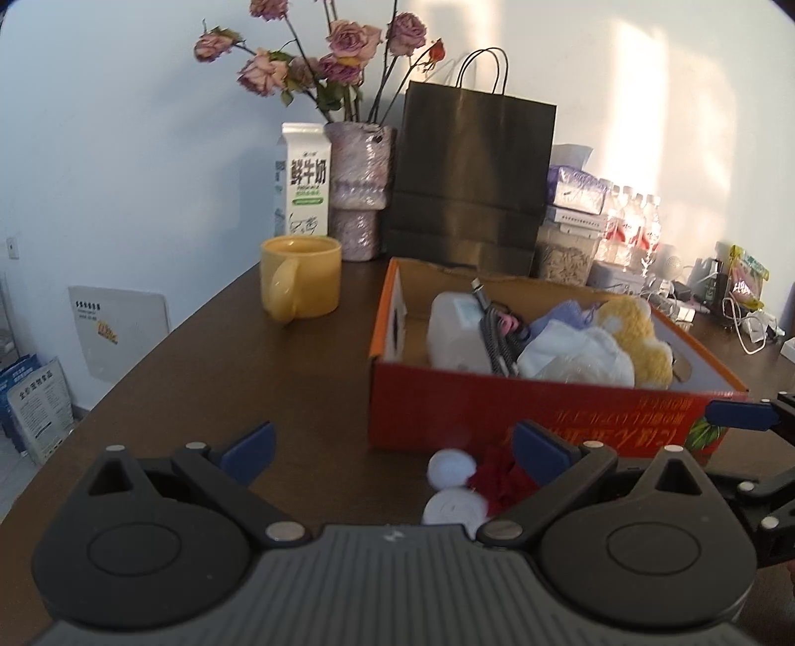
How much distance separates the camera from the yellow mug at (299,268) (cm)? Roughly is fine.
Around 38 cm.
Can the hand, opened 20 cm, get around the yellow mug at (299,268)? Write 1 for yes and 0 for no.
1
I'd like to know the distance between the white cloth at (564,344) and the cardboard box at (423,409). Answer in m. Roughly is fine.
My estimate is 0.15 m.
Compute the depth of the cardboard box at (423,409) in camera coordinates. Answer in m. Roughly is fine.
That's 0.22 m.
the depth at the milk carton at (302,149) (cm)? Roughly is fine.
It's 51 cm away.
